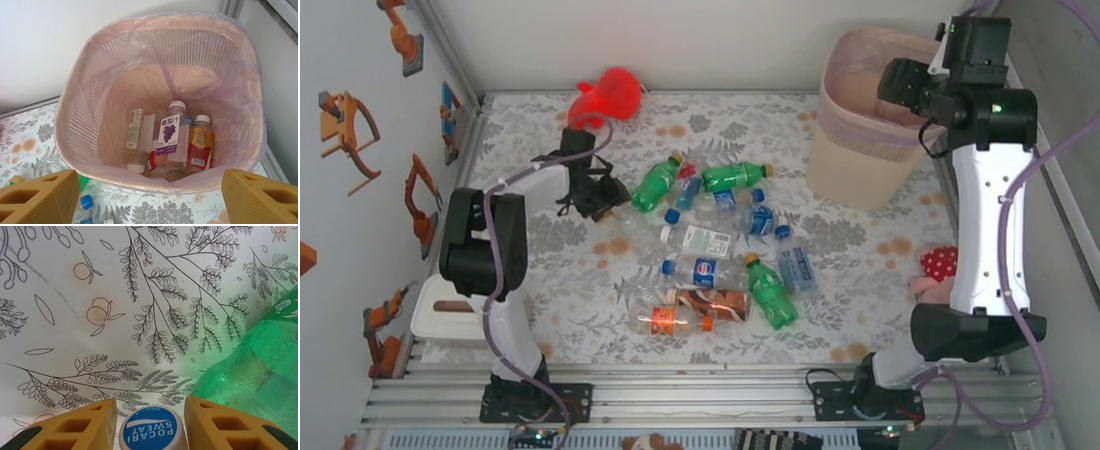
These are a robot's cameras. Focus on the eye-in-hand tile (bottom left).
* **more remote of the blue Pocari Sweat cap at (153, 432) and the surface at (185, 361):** surface at (185, 361)
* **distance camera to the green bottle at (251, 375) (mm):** 93
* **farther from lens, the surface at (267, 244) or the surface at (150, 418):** surface at (267, 244)
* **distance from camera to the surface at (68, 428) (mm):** 72
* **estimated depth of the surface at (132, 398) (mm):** 110
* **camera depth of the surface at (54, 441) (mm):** 59
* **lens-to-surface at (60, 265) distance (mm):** 75
